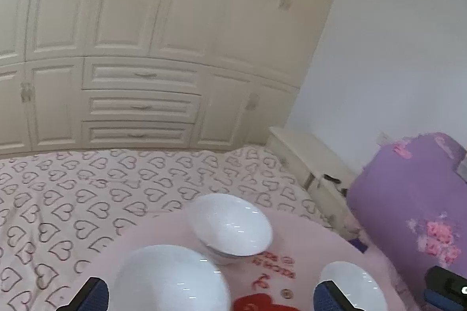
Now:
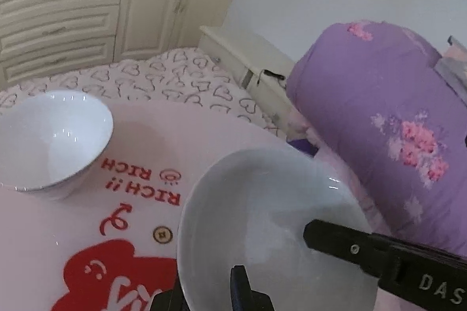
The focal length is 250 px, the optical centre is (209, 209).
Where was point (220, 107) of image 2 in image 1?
[286, 206]
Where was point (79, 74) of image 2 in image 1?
[165, 156]
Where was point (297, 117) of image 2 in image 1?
[352, 220]
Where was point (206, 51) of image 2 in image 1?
[274, 151]
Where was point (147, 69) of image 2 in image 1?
[224, 163]
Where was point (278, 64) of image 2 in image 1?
[335, 168]
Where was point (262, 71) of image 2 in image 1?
[323, 176]
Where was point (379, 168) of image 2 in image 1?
[410, 260]
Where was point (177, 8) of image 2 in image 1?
[249, 105]
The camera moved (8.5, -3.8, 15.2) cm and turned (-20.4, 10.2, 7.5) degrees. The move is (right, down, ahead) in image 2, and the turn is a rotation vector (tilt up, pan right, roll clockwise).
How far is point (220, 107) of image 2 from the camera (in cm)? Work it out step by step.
Same point in image 1: (286, 206)
Lens distortion: too large to triangulate
Estimated depth ≈ 96.6 cm
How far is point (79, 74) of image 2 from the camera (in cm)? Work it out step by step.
Same point in image 1: (165, 156)
Lens distortion: too large to triangulate
Estimated depth ≈ 89.7 cm
